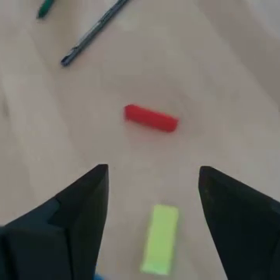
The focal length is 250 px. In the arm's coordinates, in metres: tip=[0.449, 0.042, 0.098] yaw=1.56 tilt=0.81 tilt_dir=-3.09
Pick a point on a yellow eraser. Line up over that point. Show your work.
Yellow eraser: pixel (159, 238)
Spot straight below the gripper: (151, 217)
Error right in the picture ≈ 0.006 m
Error up in the picture ≈ -0.016 m
Picture right, in the arm's axes = (cos(yaw), sin(yaw)) = (cos(1.56), sin(1.56)) = (0.011, 1.000)
Picture up, in the arm's axes = (-sin(yaw), cos(yaw)) = (-1.000, 0.011)
Move = error right × picture right + error up × picture up = 0.006 × (0.011, 1.000) + (-0.016) × (-1.000, 0.011) = (0.016, 0.006) m
Goal = tip + move = (0.449, 0.042) + (0.016, 0.006) = (0.465, 0.048) m
Distance to move = √(0.016² + 0.006²) = 0.017 m
Already lined up (within 0.02 m)? 0.017 < 0.02, so yes
